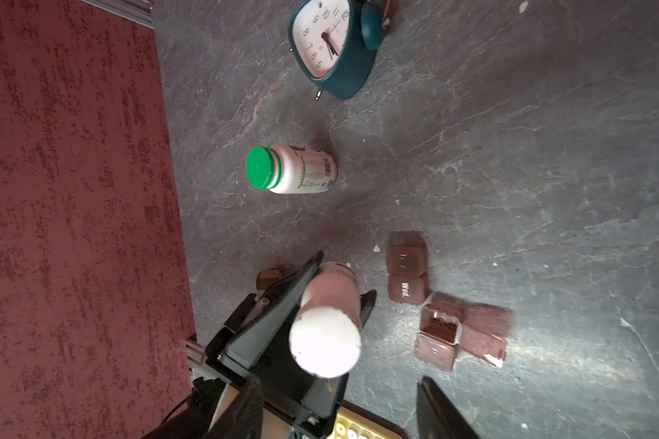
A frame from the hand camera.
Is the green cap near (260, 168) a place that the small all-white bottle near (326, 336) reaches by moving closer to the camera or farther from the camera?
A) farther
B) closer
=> A
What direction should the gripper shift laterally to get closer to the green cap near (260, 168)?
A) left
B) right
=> A
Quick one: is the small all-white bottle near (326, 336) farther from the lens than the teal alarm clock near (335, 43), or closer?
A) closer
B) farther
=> A
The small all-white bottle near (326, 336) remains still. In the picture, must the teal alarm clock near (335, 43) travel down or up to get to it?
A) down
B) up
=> A
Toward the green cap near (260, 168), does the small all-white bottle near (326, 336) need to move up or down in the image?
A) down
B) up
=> B
